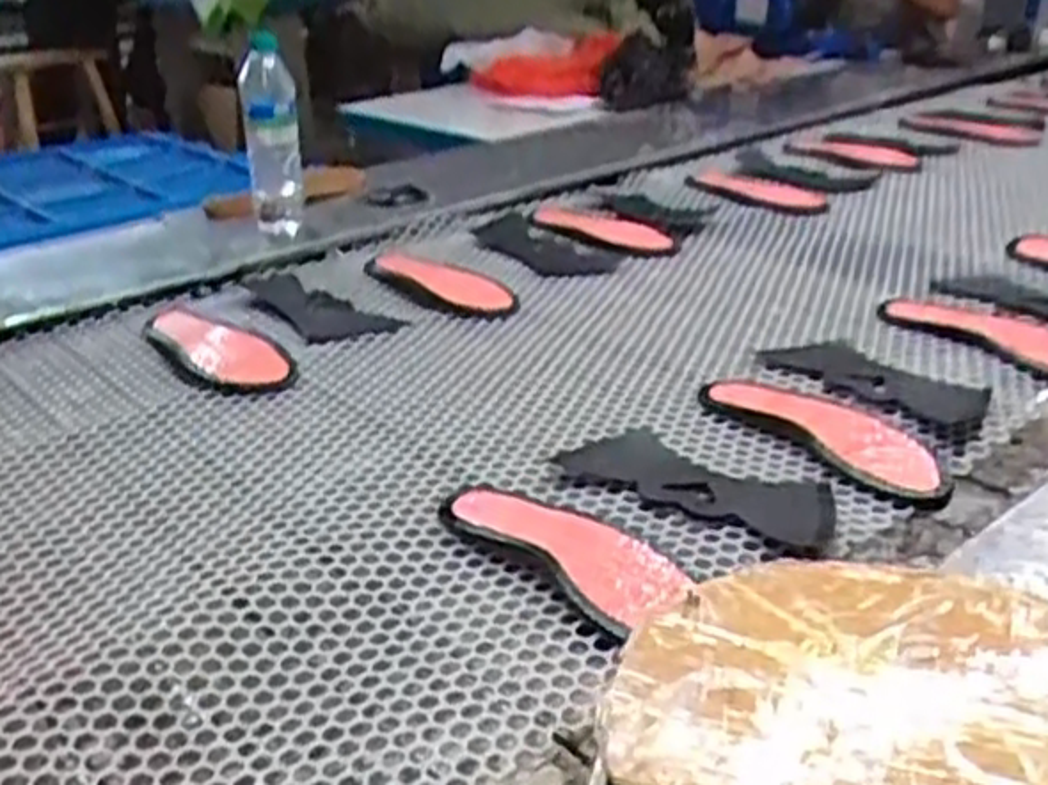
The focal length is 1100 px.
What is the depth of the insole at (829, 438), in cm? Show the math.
Edges: (712, 381), (943, 502)
Actual span ≈ 20.5 cm
Apparent span = √((943 - 712)² + (502 - 381)²) = 261 px
Depth = focal length × actual span / apparent span = 1100 × 20.5 / 261 = 86.4 cm
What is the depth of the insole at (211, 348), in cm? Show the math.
Edges: (145, 325), (294, 378)
Actual span ≈ 15.2 cm
Apparent span = √((294 - 145)² + (378 - 325)²) = 158 px
Depth = focal length × actual span / apparent span = 1100 × 15.2 / 158 = 105.8 cm
